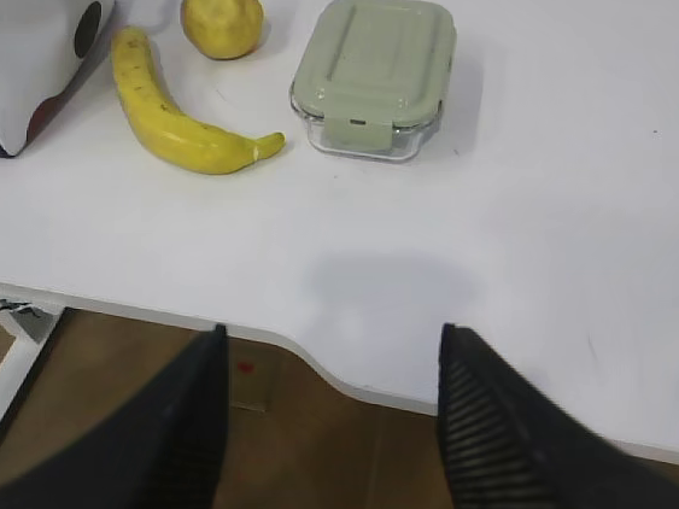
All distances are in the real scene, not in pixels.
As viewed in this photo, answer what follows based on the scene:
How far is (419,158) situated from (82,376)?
106.1 centimetres

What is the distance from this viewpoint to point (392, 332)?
362 mm

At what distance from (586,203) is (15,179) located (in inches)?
16.39

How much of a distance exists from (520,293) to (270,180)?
0.193 metres

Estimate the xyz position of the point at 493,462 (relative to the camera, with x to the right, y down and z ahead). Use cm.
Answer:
(2.3, 3.1, 8.8)

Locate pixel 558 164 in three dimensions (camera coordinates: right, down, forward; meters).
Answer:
(0.162, -0.067, 0.439)

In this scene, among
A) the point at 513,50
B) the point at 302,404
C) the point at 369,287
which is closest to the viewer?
the point at 369,287

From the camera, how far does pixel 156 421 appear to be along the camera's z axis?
84mm

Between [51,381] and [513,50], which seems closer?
[513,50]

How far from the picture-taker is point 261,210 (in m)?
0.420

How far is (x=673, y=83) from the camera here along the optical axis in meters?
0.488

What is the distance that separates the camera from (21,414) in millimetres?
1214

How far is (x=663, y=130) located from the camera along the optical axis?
45.6 cm

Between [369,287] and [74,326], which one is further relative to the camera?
[74,326]

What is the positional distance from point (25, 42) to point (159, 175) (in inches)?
5.06

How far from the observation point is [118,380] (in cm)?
124.9

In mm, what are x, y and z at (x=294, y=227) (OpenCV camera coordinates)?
(-31, -19, 410)

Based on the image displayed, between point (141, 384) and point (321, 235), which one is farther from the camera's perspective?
point (141, 384)

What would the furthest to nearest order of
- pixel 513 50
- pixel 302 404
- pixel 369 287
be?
pixel 302 404, pixel 513 50, pixel 369 287

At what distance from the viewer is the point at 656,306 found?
368 mm

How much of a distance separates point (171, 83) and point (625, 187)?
1.208 feet

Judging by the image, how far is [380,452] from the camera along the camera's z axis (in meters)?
1.153

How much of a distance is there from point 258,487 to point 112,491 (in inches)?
44.72
